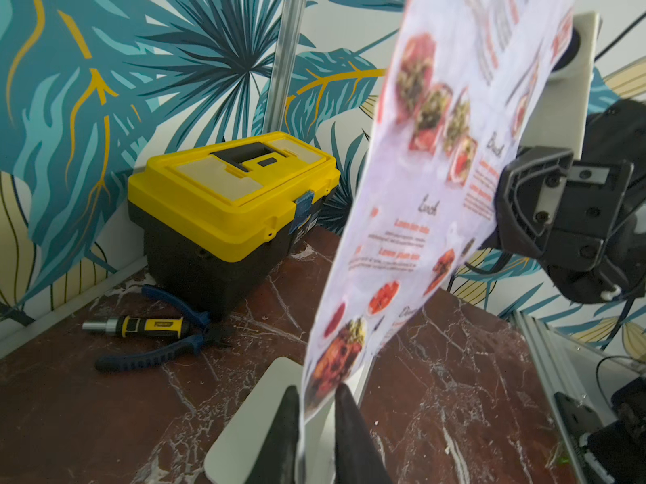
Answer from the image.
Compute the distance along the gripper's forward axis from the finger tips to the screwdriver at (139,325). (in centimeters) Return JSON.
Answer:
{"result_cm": 19.4}
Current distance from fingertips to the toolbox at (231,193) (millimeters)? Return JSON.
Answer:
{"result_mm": 281}
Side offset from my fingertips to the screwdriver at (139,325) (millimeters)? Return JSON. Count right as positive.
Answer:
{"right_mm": -220}
